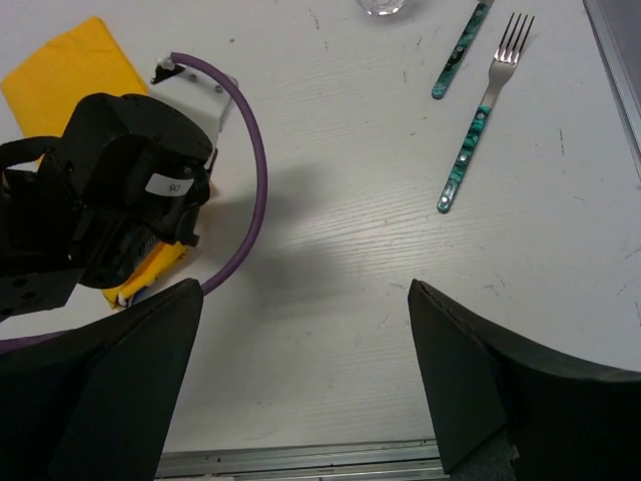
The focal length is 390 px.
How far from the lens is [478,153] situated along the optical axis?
0.39 metres

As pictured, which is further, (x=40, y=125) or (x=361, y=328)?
(x=40, y=125)

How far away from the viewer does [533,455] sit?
67 millimetres

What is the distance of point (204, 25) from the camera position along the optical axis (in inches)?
20.07

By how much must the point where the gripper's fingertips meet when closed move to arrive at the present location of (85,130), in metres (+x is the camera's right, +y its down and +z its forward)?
(-0.116, -0.077, 0.052)

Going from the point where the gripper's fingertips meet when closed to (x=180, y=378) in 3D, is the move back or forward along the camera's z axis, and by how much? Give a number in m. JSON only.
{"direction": "back", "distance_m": 0.019}

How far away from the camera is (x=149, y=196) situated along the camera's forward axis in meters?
0.23

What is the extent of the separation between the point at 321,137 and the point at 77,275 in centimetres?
29.3

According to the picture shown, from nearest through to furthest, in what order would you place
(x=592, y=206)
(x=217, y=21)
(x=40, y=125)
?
(x=592, y=206) → (x=217, y=21) → (x=40, y=125)

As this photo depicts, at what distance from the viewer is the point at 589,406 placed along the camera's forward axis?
51 mm

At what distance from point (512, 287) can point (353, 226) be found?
0.536 feet

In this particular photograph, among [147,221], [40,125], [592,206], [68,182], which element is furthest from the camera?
[40,125]

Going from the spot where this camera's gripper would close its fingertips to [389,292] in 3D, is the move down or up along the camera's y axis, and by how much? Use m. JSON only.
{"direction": "down", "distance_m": 0.029}

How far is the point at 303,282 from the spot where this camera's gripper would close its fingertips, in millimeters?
266

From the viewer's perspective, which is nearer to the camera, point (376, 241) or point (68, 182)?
point (68, 182)

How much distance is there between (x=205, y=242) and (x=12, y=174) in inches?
9.21

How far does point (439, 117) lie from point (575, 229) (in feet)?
0.56

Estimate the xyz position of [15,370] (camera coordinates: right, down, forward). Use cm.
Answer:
(-5.0, 2.0, 6.4)

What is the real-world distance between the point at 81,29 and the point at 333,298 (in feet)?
1.75

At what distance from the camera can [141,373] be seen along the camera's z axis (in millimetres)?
102

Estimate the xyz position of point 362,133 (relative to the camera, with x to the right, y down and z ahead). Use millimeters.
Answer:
(45, -123, 428)

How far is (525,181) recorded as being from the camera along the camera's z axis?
1.238 ft

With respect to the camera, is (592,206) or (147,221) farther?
(592,206)

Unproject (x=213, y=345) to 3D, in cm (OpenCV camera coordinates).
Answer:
(-11.7, 10.8, 42.7)

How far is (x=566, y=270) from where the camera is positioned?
35.5 centimetres

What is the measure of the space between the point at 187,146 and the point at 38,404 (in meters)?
0.19

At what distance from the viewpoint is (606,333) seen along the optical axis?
13.33 inches
